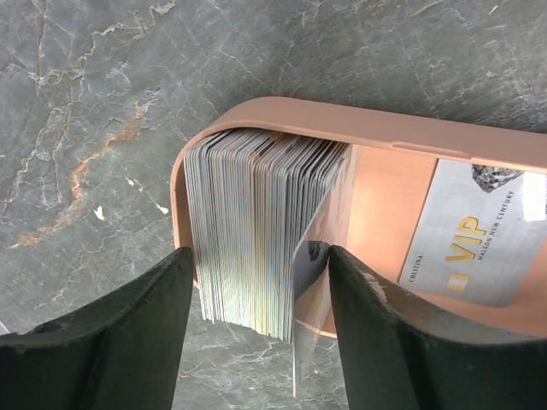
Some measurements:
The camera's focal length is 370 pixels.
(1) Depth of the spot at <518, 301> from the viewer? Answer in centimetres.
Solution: 19.1 centimetres
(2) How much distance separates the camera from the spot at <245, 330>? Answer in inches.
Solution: 10.2 inches
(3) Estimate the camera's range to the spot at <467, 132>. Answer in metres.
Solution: 0.139 metres
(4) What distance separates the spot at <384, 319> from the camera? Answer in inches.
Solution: 3.1 inches
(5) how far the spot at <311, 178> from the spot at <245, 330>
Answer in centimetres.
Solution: 17.1 centimetres
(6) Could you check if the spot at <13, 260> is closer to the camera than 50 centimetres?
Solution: Yep
